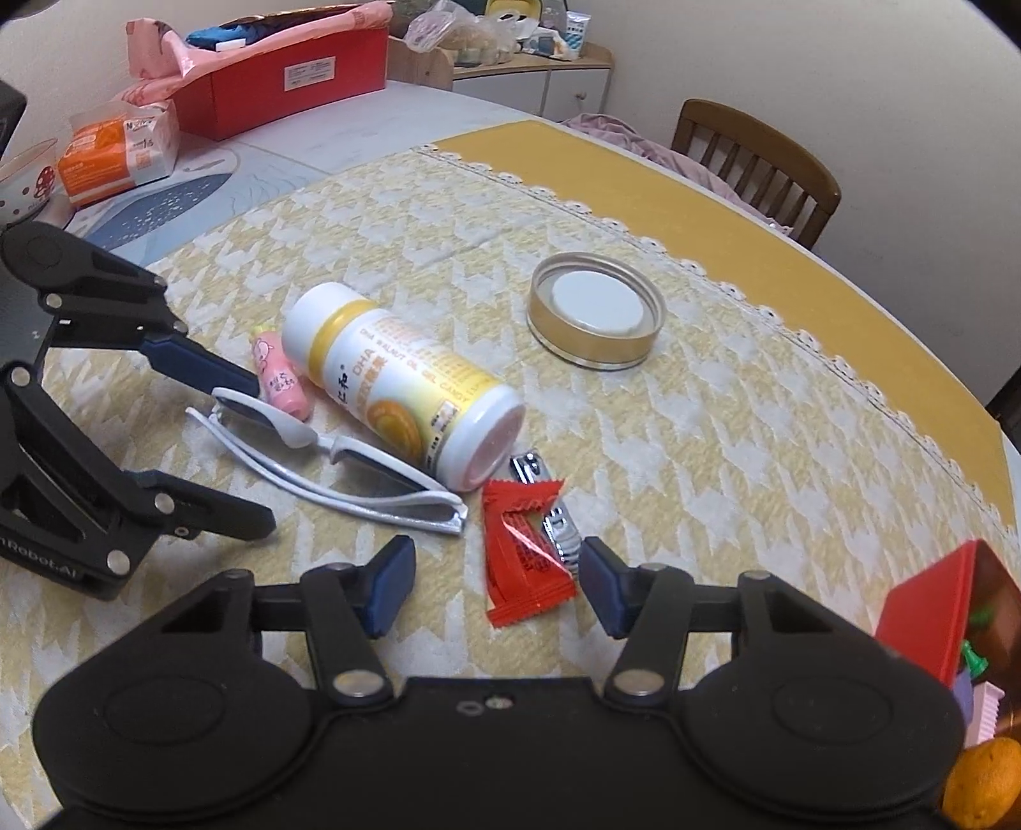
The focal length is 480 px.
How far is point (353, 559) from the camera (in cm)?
17.0
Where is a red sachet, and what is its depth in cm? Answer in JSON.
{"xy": [529, 580], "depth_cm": 15.8}
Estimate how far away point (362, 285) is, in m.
0.264
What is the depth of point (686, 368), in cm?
25.7
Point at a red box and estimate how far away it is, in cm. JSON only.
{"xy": [249, 93], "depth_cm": 40.2}
